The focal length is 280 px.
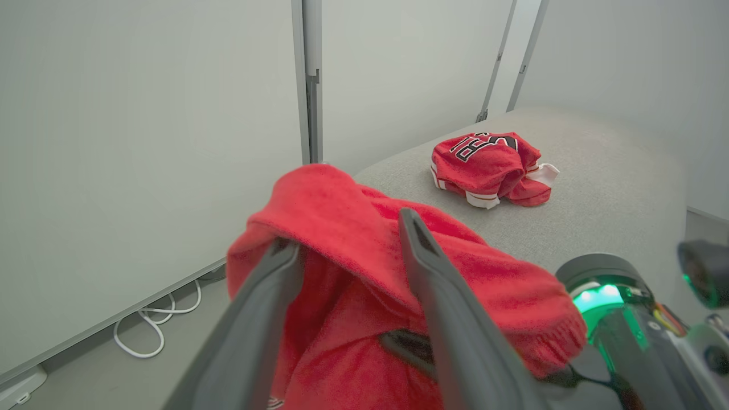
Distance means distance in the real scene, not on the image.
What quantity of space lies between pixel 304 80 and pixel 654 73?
1.179 meters

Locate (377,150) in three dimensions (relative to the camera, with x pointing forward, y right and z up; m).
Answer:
(0.990, 0.049, 0.165)

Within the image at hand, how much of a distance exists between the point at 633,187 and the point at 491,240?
15.20 inches

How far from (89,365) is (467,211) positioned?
82.6 cm

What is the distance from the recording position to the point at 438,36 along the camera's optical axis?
36.59 inches

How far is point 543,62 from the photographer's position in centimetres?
116.1

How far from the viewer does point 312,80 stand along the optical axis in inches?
26.88

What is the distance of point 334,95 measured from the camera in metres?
0.746

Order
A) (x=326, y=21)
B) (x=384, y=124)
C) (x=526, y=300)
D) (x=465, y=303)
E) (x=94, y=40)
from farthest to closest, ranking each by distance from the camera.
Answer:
(x=384, y=124), (x=326, y=21), (x=94, y=40), (x=526, y=300), (x=465, y=303)

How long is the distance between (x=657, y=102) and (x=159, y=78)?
1462mm

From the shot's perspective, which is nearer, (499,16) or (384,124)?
(384,124)

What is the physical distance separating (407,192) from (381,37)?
50.8cm

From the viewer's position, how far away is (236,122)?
0.589m

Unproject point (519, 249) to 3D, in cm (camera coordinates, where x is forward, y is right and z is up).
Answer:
(38.6, 21.8, -7.5)

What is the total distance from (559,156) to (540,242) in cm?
32.9

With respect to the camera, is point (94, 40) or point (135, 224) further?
point (135, 224)

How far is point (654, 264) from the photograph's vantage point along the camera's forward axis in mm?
377

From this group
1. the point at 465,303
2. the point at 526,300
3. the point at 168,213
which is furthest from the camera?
the point at 168,213

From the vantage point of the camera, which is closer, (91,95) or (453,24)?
(91,95)

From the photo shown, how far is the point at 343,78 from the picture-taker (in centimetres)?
74.2

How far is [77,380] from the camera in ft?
1.714

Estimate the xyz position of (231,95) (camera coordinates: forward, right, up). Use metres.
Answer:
(0.559, -0.269, 0.204)

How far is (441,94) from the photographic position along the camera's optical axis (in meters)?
1.111
